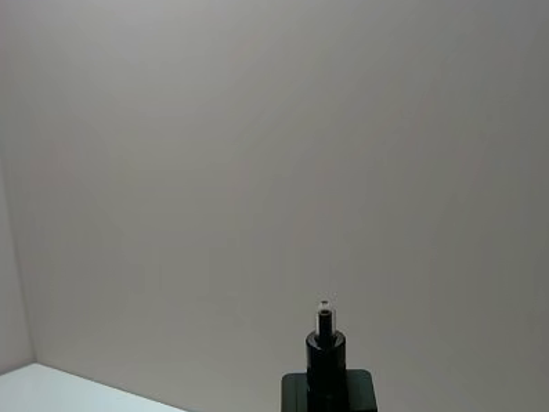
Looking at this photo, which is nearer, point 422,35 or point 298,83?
point 422,35

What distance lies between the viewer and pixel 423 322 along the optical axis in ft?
1.671

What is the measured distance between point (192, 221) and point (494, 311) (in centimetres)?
36.9

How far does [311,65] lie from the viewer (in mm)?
535

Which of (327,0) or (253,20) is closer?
(327,0)

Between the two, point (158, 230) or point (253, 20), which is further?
point (158, 230)

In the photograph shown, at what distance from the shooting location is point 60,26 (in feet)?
2.512

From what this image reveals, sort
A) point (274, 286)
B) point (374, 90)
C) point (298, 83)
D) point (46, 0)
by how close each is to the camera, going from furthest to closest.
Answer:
point (46, 0) > point (274, 286) > point (298, 83) > point (374, 90)

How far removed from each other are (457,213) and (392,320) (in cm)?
13.0

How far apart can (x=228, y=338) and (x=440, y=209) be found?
1.072 ft

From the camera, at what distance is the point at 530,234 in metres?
0.433

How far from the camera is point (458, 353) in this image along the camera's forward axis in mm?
492

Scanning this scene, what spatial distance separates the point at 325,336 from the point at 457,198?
1.132ft

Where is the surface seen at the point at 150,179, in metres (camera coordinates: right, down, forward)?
(-0.158, -0.034, 0.710)

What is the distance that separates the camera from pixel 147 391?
2.625 feet

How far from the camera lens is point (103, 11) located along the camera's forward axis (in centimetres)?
70.8

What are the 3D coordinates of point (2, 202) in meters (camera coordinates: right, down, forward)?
(-0.439, -0.005, 0.908)

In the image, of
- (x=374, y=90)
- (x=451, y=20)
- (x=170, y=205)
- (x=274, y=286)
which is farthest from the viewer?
(x=170, y=205)

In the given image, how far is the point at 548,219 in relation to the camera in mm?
423

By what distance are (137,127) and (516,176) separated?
18.36 inches

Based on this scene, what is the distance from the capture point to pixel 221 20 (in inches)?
23.42

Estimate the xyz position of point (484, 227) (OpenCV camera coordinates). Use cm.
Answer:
(18.1, 1.8, 45.7)

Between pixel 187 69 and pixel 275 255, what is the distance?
0.236 m
